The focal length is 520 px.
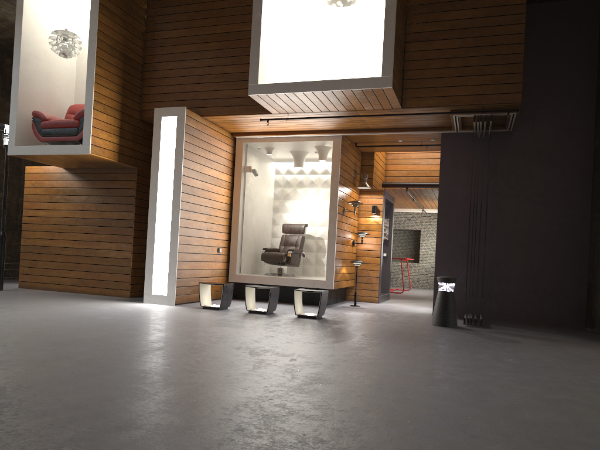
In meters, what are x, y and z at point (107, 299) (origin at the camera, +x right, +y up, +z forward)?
(-3.10, -0.79, 8.36)

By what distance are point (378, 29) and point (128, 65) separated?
4.13 metres

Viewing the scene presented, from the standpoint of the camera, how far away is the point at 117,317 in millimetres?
6263

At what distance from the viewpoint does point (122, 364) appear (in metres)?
3.78

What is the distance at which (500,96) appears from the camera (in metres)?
7.05

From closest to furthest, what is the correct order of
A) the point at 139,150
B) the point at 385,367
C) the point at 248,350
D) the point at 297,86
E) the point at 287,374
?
the point at 287,374 → the point at 385,367 → the point at 248,350 → the point at 297,86 → the point at 139,150

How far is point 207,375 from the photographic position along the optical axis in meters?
3.56

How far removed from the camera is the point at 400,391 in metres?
3.41

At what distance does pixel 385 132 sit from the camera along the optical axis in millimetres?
8639

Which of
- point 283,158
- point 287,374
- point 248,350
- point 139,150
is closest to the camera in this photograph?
point 287,374

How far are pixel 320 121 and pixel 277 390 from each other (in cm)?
596

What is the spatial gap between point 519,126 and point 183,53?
18.4 feet

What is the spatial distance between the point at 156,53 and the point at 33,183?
3.36 m

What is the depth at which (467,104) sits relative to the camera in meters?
7.19

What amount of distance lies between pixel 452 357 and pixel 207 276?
515cm

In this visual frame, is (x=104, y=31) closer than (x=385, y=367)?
No

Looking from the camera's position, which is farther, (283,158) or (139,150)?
(283,158)

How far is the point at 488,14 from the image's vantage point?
713 cm

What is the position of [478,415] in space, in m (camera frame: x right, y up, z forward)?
(1.02, -0.94, 2.95)

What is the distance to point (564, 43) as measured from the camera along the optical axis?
8098 millimetres

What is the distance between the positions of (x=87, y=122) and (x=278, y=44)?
309 centimetres

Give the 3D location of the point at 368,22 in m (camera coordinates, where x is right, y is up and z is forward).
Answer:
(1.11, 3.72, 8.46)

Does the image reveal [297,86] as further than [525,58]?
No
